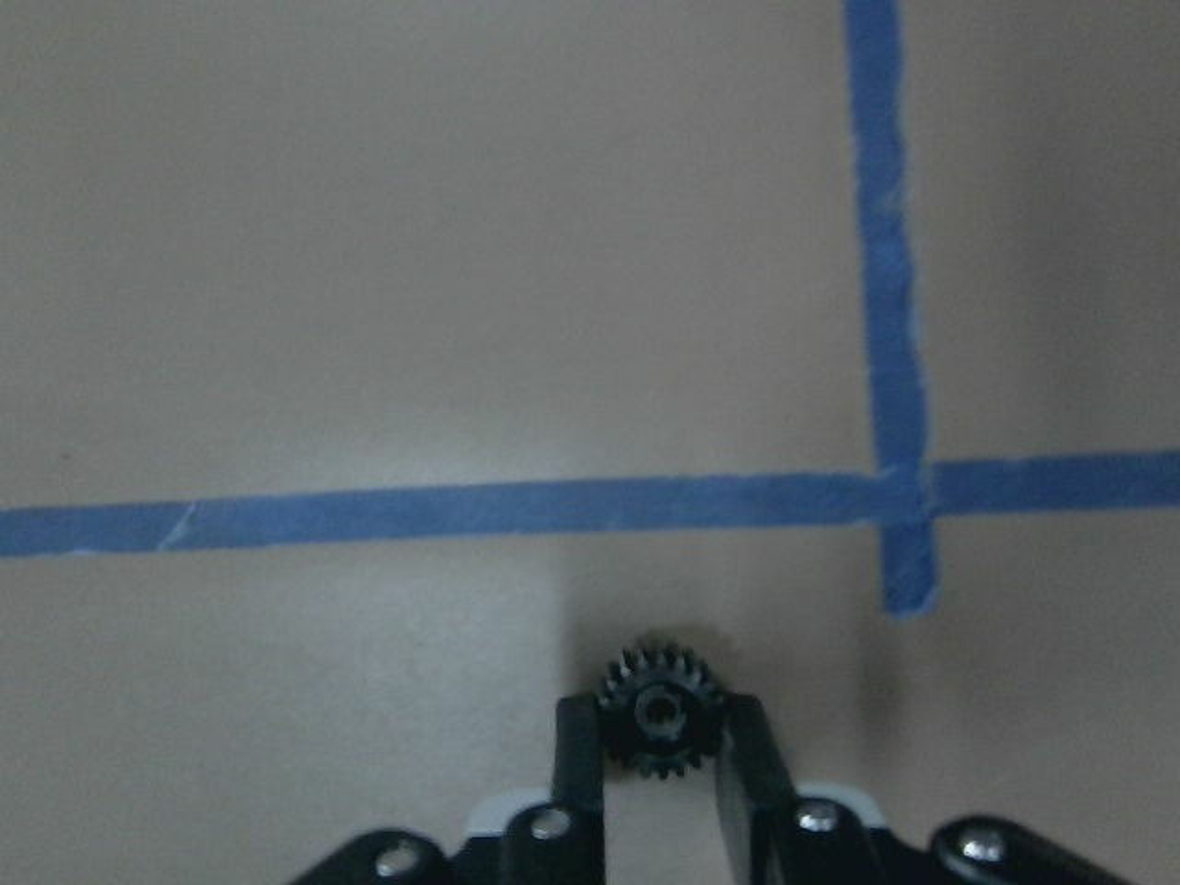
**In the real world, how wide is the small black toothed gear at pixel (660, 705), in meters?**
0.022 m

